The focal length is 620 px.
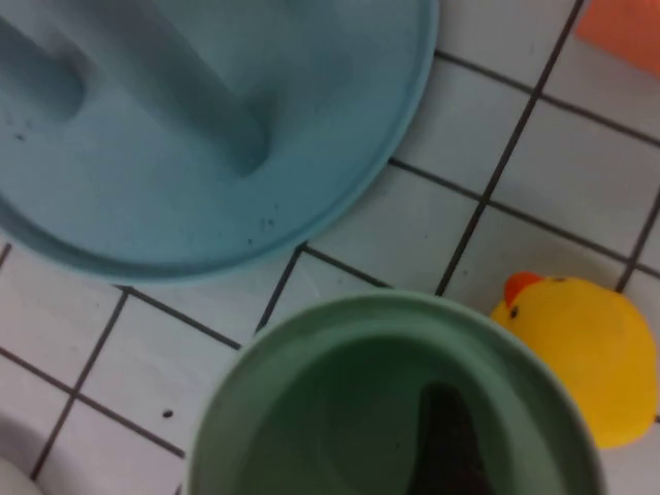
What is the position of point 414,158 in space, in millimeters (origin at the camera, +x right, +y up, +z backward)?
(32, 33, -215)

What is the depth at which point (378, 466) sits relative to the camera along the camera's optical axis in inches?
7.92

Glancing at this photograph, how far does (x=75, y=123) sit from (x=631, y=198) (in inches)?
7.80

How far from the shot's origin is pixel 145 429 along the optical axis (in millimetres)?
219

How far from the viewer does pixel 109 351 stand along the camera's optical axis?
0.736ft

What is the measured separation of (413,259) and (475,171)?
0.037 meters

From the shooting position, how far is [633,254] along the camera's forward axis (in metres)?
0.205

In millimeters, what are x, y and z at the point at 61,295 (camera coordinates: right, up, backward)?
(-95, -15, -229)

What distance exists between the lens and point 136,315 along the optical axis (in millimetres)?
225

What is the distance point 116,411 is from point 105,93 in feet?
0.382

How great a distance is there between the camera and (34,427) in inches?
8.82

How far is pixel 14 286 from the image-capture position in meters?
0.232

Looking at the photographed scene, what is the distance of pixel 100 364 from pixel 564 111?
0.184m

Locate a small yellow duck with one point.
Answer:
[576,356]

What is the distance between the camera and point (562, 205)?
0.208 metres
